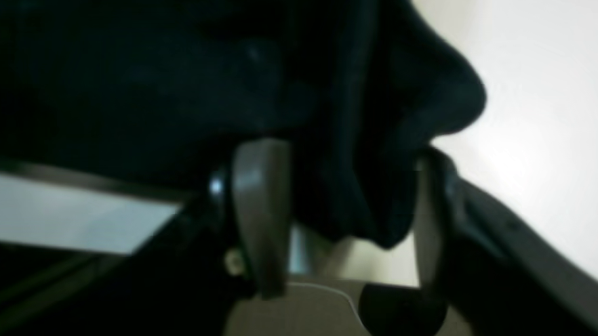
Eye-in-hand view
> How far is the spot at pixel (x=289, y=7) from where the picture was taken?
11.7 centimetres.
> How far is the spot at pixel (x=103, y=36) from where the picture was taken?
12.1 centimetres.
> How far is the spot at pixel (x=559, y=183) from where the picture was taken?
13.3 centimetres.
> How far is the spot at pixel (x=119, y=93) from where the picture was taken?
12.2 centimetres.
